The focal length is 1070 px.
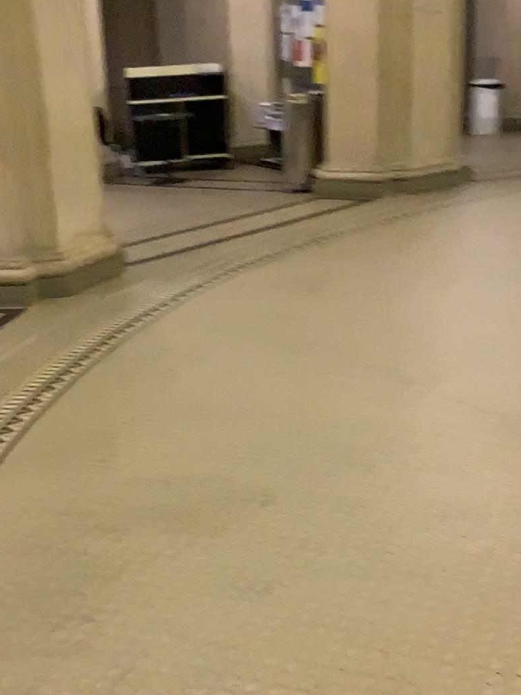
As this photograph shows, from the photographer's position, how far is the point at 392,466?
3.61m

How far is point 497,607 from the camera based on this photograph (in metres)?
2.68

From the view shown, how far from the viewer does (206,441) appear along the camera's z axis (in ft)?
12.9

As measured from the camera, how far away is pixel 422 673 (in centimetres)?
241

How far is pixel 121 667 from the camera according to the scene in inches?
97.5

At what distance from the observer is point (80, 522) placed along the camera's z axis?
10.8 ft

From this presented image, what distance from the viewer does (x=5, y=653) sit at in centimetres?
256

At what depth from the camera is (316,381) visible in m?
4.55

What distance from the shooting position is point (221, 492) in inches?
136
